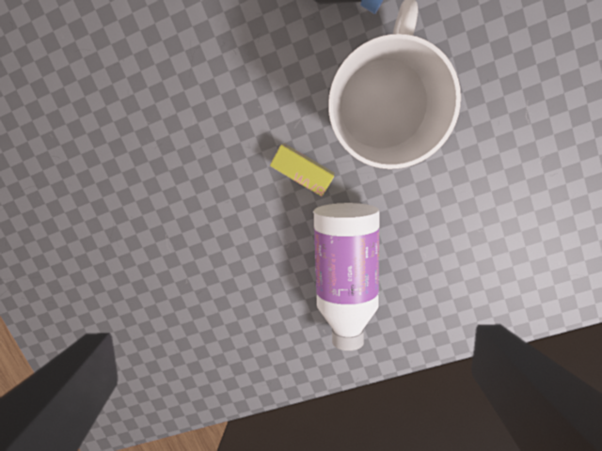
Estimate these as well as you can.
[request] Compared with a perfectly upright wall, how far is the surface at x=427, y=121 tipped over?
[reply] Around 5°.
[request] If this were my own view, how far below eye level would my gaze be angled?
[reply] Around 73°.
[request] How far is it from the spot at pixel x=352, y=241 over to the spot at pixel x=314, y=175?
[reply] Around 6.9cm.
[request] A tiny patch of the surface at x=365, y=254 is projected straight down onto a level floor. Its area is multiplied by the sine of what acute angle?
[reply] Around 56°.
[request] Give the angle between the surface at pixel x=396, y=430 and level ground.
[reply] Around 90°.
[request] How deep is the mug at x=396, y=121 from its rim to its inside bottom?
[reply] Around 8.3cm.
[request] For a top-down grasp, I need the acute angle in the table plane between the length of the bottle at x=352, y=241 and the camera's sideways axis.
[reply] Around 88°.
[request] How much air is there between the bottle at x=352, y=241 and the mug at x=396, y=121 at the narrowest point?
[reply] Around 4.6cm.
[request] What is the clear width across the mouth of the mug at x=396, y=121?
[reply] Around 8.1cm.
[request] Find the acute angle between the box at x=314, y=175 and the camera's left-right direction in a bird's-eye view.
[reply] Around 30°.
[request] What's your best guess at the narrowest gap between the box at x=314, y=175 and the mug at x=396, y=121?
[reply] Around 3.2cm.
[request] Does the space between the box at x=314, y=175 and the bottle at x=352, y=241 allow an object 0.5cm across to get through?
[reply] Yes.
